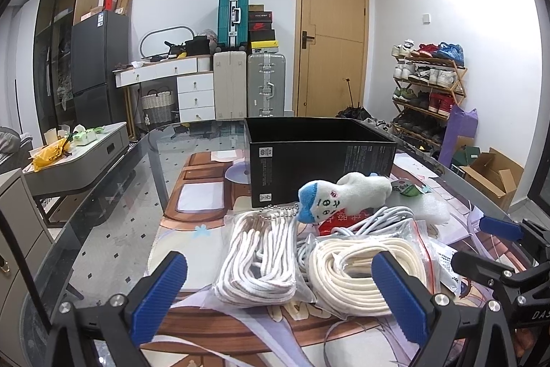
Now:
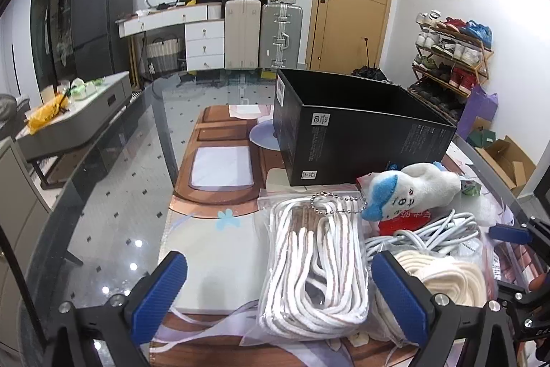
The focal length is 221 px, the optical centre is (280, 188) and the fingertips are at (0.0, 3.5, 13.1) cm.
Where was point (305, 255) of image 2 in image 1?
[251, 246]
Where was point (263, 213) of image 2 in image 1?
[228, 226]
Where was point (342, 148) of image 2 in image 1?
[288, 173]
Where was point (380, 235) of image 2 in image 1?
[320, 235]
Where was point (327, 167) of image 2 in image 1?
[279, 190]
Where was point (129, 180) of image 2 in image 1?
[128, 224]
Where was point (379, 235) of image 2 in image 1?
[319, 235]
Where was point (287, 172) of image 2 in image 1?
[251, 198]
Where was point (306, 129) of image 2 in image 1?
[256, 161]
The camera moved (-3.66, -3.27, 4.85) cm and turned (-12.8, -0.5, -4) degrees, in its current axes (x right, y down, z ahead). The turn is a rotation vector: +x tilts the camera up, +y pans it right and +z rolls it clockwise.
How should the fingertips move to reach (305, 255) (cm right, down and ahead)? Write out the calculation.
Same point in image 1: (251, 246)
Lens distortion: small
Without the rotation = (251, 246) rotated by (12.8, 0.5, 4) degrees = (252, 193)
Parallax in y = 193 - 255 = -62 px
Pixels from centre = 193 - 188 = 5 px
Depth = (focal length * move down - pixels from centre * move ahead) / parallax = (221 * (-3.27) - 5 * 4.85) / (-62) = (-722.67 - 24.25) / (-62) = -746.92 / (-62) = 12.0 cm
Right of the camera ~ 1.4 cm
Down from the camera ~ 3.8 cm
Offset = (right, down, depth) - fingertips = (1.4, 3.8, 12.0) - (0.0, 3.5, 13.1) = (1.4, 0.3, -1.1) cm
Would closing now pinch that exact spot? yes
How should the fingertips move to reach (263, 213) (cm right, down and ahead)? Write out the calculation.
Same point in image 1: (228, 226)
Lens distortion: small
Without the rotation = (228, 226) rotated by (12.8, 0.5, 4) degrees = (230, 173)
Parallax in y = 173 - 213 = -40 px
Pixels from centre = 173 - 188 = -15 px
Depth = (focal length * move down - pixels from centre * move ahead) / parallax = (221 * (-3.27) - (-15) * 4.85) / (-40) = (-722.67 - (-72.75)) / (-40) = -649.92 / (-40) = 16.2 cm
Right of the camera = (x - centre x) * depth / focal length = (263 - 280) * 16.2 / 221 = -1.2 cm
Down from the camera = (y - centre y) * depth / focal length = (213 - 188) * 16.2 / 221 = 1.8 cm
Offset = (right, down, depth) - fingertips = (-1.2, 1.8, 16.2) - (0.0, 3.5, 13.1) = (-1.2, -1.7, 3.1) cm
Would closing now pinch that exact spot? no
